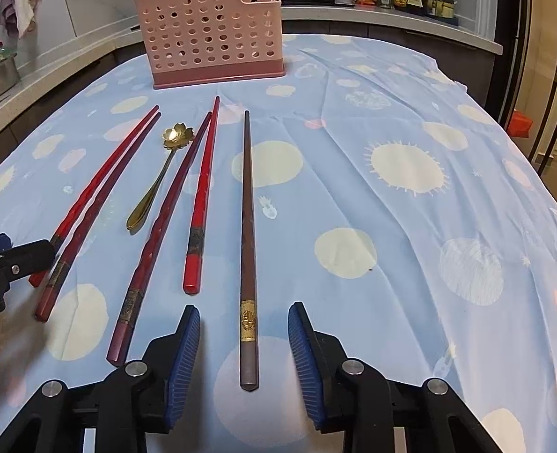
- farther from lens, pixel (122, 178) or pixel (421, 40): pixel (421, 40)
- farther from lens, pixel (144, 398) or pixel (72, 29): pixel (72, 29)
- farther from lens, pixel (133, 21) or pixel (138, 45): pixel (133, 21)
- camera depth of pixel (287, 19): 0.691 m
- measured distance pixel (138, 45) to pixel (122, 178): 0.804 m
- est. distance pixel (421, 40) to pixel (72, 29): 1.134 m
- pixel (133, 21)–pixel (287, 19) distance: 0.814 m
